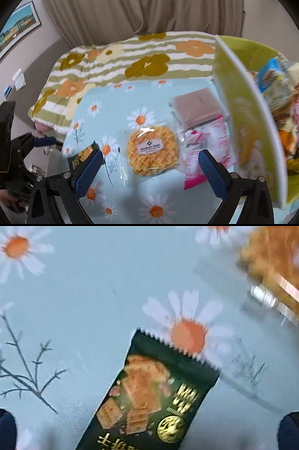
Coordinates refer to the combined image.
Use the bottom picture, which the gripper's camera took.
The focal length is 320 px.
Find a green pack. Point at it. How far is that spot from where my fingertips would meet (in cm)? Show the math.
Where the fingertips would meet: at (148, 406), depth: about 13.1 cm
Green pack: at (137, 429), depth: about 15.9 cm
Ahead = object depth - fingertip depth = 15.9 - 13.1 = 2.8 cm
Right of the fingertips: about -0.6 cm
Down from the fingertips: about 2.0 cm
Straight-line distance = sqrt(ahead^2 + right^2 + down^2) = sqrt(2.8^2 + (-0.6)^2 + 2.0^2) = 3.5 cm
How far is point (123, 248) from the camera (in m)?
0.210
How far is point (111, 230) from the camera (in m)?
0.215
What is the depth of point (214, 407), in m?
0.175
